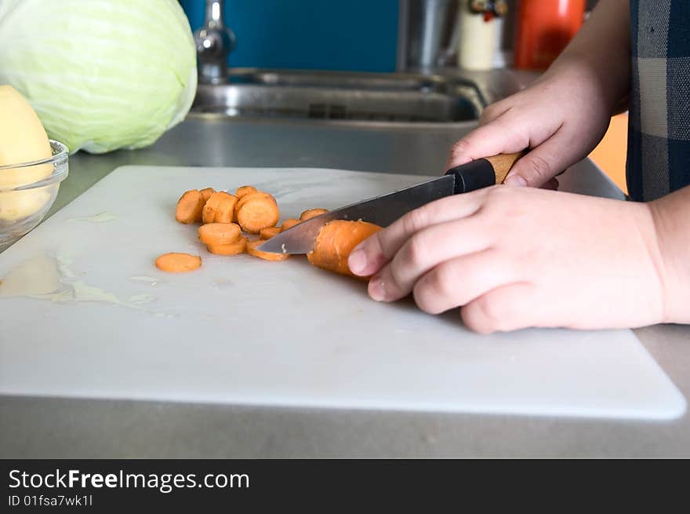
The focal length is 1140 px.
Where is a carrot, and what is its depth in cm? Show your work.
Location: (339, 244)
Opposite edges: (314, 264), (366, 222)
Size in the image = √((366 − 314)² + (264 − 222)²) = 67 px
Physical size ≈ 3.8 cm
Depth = focal length × physical size ÷ size in the image = 1140 × 3.8 ÷ 67 = 64.7 cm
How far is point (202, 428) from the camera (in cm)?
52.2
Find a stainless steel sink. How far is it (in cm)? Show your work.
Location: (340, 96)
Opposite edges: (197, 94), (481, 101)
Size in the image = √((481 − 197)² + (101 − 94)²) = 284 px
Physical size ≈ 35.0 cm
Depth = focal length × physical size ÷ size in the image = 1140 × 35.0 ÷ 284 = 140.5 cm
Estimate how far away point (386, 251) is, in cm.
61.6
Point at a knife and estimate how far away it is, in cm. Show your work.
Location: (397, 201)
Opposite edges: (258, 248), (524, 154)
Size in the image = √((524 − 258)² + (248 − 154)²) = 282 px
Physical size ≈ 17.1 cm
Depth = focal length × physical size ÷ size in the image = 1140 × 17.1 ÷ 282 = 69.1 cm
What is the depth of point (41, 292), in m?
0.632
